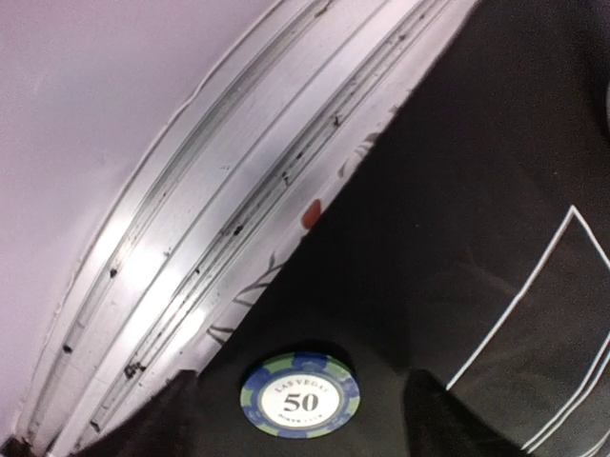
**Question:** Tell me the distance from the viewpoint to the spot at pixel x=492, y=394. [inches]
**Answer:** 4.1 in

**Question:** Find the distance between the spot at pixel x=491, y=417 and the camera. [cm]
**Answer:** 10.6 cm

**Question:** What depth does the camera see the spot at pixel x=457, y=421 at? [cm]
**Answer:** 6.1 cm

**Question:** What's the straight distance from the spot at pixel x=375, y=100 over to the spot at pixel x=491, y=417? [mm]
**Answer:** 135 mm

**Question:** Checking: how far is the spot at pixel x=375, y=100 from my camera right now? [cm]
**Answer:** 9.2 cm

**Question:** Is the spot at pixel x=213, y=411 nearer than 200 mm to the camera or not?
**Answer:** yes

